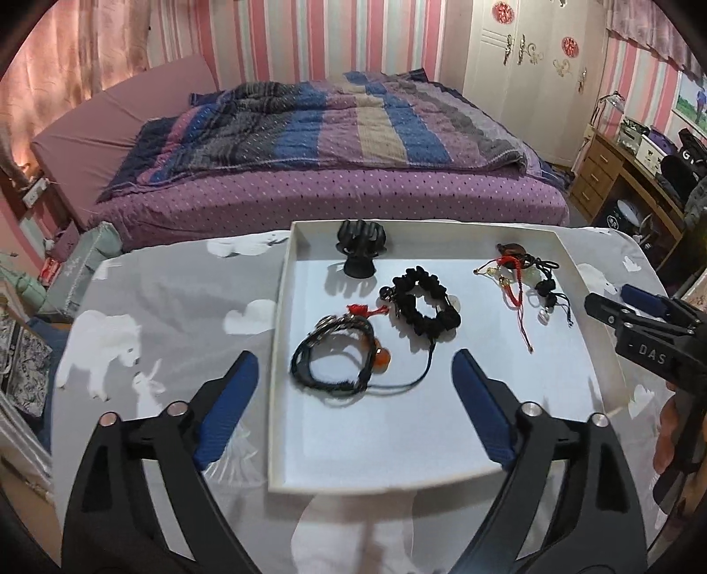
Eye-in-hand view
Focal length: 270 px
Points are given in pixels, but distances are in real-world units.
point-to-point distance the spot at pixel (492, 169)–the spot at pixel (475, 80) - 142.9 cm
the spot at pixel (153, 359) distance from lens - 20.4 cm
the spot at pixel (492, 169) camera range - 90.8 cm
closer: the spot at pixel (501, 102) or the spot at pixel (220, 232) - the spot at pixel (220, 232)
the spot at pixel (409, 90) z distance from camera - 157.7 cm
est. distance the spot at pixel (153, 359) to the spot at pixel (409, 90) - 207.8 cm
